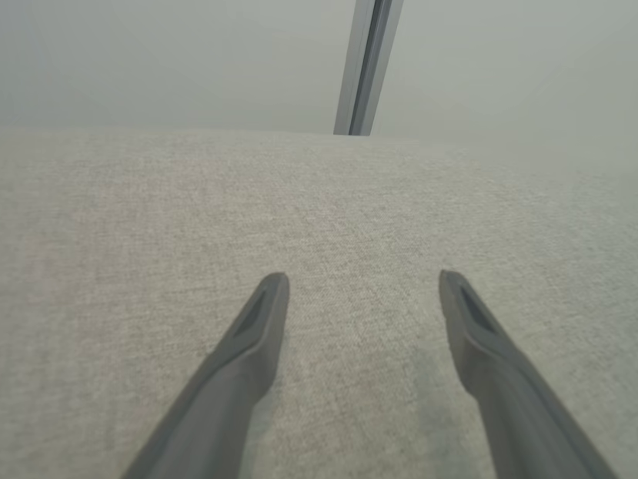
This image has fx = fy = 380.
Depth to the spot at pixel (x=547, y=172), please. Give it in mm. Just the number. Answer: 288
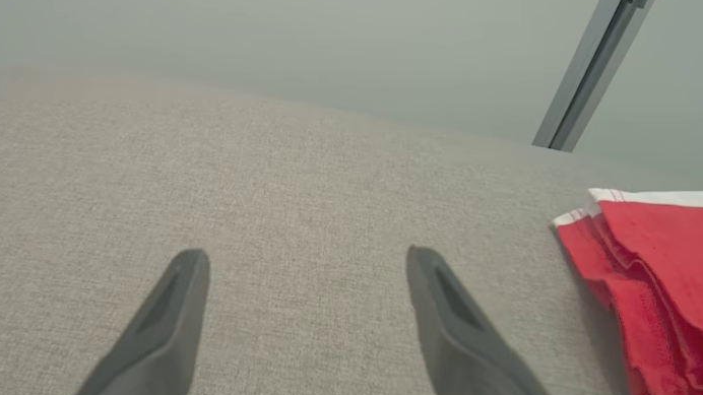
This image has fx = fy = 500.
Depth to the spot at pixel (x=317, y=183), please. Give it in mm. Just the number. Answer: 318
